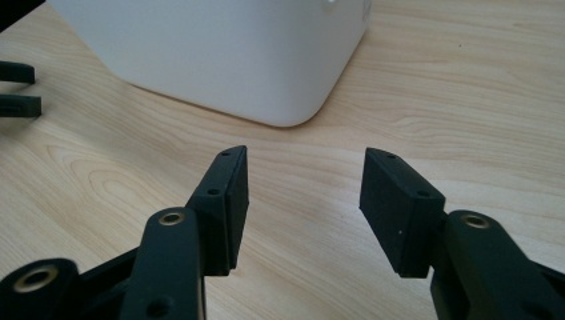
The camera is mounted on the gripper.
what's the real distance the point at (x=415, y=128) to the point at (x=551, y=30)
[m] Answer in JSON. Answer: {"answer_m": 0.158}
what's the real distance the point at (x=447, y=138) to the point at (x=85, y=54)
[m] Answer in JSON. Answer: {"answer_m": 0.429}
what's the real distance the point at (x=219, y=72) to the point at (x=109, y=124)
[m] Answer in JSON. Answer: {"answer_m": 0.157}
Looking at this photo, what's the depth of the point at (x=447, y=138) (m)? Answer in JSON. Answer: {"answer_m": 0.209}
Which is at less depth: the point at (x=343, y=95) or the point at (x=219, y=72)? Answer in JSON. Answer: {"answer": "point at (x=219, y=72)"}
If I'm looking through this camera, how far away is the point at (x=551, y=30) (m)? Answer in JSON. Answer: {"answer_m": 0.246}
